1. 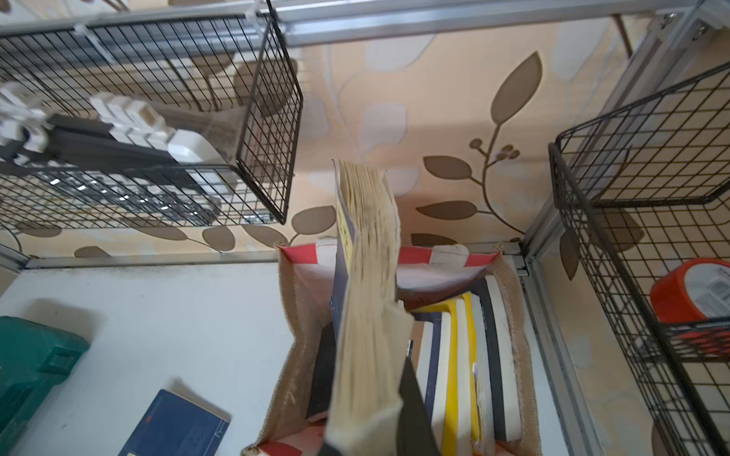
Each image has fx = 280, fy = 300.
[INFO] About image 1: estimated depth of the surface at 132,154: 0.19 m
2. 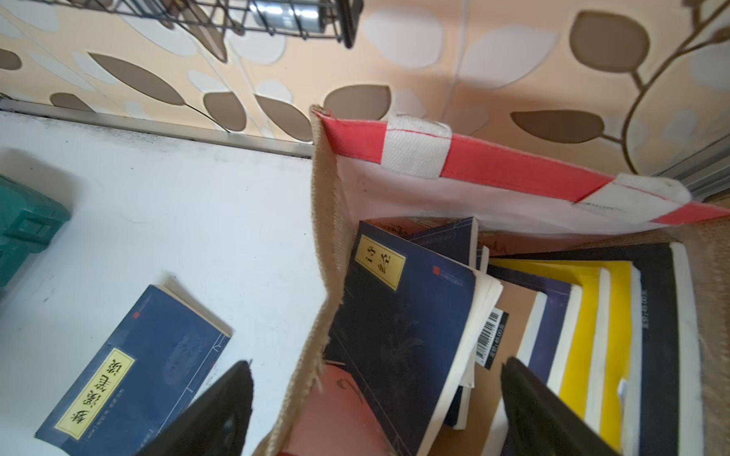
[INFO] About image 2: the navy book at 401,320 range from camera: 0.25 m
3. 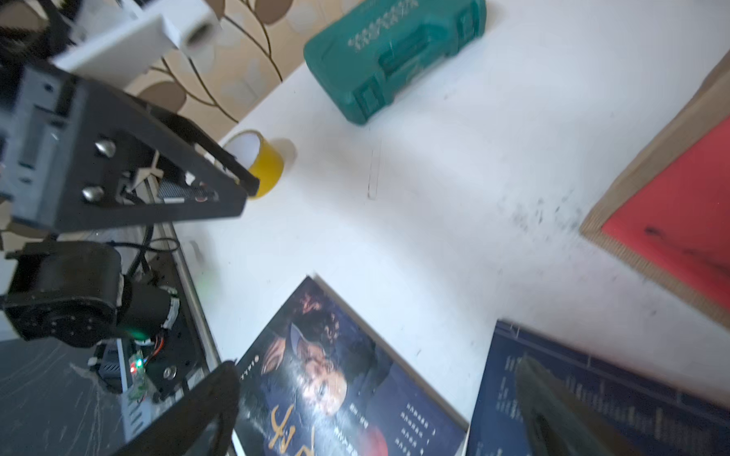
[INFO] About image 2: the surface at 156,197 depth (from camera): 0.46 m
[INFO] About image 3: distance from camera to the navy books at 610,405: 0.19 m
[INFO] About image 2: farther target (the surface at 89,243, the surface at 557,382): The surface at 89,243
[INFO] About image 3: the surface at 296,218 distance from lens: 0.40 m
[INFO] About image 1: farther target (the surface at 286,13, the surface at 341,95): The surface at 341,95
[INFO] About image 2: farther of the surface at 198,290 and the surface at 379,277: The surface at 198,290
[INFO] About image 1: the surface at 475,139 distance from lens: 0.37 m
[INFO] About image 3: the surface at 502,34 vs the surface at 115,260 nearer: The surface at 115,260
